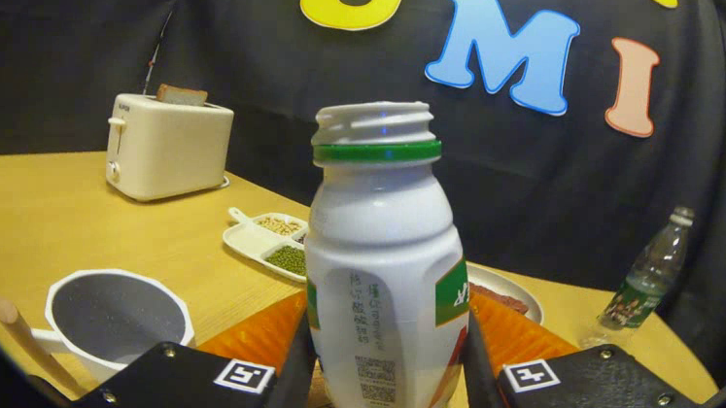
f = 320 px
Which is the more faraway one, the toaster at (167, 145) or the point at (440, 133)?
The point at (440, 133).
please estimate depth for the orange mat at (259, 336)
11 cm.
What's the camera's distance to the point at (601, 41)?
50 cm.
Estimate the camera's range to the point at (484, 394).
7 cm.
Looking at this photo, what's the depth of the point at (340, 230)?
9 cm.
Tell which is farther away: the point at (292, 210) or the point at (462, 315).
The point at (292, 210).
what is distance of the point at (401, 244) to the camera
9 cm.
